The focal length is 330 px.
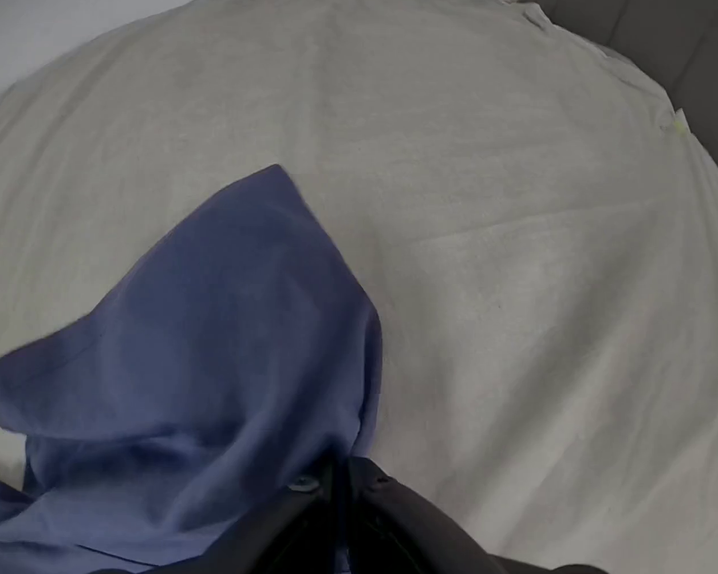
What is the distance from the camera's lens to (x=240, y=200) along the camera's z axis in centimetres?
13.8

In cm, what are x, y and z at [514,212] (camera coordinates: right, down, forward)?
(8.3, -4.1, 16.0)

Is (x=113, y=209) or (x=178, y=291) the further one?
(x=113, y=209)

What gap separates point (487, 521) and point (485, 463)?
24 mm

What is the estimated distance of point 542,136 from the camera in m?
0.20

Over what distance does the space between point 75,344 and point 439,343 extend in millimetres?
164

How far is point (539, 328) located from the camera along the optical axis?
0.428 ft

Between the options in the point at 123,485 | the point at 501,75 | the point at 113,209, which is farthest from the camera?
the point at 501,75

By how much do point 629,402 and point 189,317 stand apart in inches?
7.99

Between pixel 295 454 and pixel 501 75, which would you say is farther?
pixel 501 75

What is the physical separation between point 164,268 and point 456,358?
124mm

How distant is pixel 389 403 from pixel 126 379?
10.3 centimetres

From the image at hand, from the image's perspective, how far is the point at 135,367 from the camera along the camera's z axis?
103mm

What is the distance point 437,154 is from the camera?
0.578 feet

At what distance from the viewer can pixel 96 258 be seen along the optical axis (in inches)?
5.22

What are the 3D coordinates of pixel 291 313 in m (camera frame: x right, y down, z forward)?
(-0.024, 0.010, 0.116)

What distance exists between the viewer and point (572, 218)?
16.3cm

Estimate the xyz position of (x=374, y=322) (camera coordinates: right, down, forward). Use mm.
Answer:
(6, 14, 124)

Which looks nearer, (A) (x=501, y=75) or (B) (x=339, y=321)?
(B) (x=339, y=321)

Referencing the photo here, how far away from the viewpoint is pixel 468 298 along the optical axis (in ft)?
0.44

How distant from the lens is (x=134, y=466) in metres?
0.10

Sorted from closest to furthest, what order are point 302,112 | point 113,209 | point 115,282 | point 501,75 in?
point 115,282 < point 113,209 < point 302,112 < point 501,75

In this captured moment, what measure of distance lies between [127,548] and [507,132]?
0.31m
